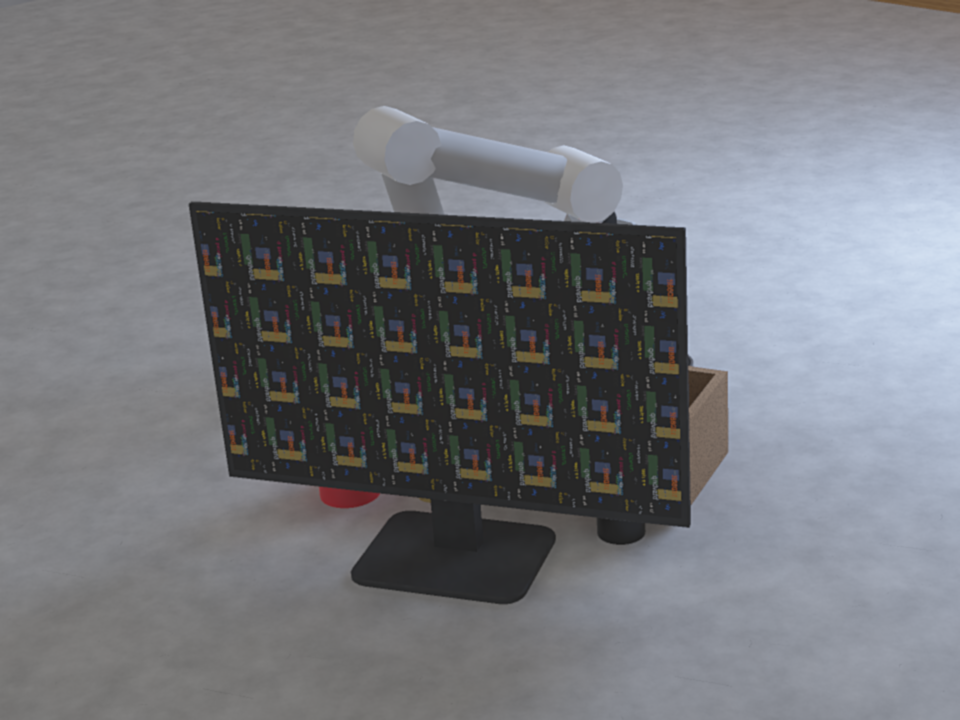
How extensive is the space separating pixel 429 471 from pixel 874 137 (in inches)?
69.17

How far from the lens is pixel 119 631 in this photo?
1933 millimetres

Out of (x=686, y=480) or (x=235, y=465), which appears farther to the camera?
(x=235, y=465)

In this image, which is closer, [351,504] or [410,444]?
[410,444]

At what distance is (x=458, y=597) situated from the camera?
1943 mm

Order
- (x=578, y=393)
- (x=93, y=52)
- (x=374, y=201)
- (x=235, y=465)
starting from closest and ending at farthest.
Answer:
(x=578, y=393) → (x=235, y=465) → (x=374, y=201) → (x=93, y=52)

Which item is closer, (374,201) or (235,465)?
(235,465)

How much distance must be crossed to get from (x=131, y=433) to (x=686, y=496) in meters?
0.900

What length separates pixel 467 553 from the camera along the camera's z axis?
6.621ft

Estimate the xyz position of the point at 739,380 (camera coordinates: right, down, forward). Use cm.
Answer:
(37.7, 3.0, 242.0)

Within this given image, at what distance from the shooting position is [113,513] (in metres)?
2.188

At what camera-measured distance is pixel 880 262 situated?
278.9 cm

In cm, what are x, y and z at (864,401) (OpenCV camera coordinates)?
(53.8, 5.8, 233.3)

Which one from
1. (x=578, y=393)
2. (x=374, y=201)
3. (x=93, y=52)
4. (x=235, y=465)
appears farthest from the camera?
(x=93, y=52)

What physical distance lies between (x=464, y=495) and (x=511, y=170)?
0.584 meters

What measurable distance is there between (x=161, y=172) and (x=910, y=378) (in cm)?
175.6

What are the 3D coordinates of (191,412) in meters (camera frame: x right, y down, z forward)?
(-0.424, 0.077, 2.448)

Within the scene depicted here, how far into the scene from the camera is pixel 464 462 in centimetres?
195.9

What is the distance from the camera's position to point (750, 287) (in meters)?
2.730

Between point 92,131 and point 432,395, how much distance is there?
2.139m

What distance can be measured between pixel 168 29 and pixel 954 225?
2566 mm

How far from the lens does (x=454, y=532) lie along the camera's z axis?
6.623 feet

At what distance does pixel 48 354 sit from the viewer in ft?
8.783
